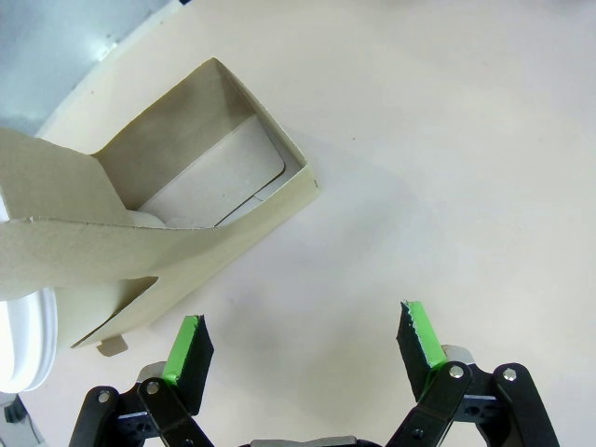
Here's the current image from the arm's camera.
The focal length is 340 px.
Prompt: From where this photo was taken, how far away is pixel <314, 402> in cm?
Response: 23.0

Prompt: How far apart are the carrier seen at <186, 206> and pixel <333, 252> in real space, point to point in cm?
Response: 12.0

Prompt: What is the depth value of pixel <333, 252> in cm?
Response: 23.9

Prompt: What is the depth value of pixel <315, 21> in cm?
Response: 25.9

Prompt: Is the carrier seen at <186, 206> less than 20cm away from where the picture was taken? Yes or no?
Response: No.

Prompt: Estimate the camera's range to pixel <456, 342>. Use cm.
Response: 21.9

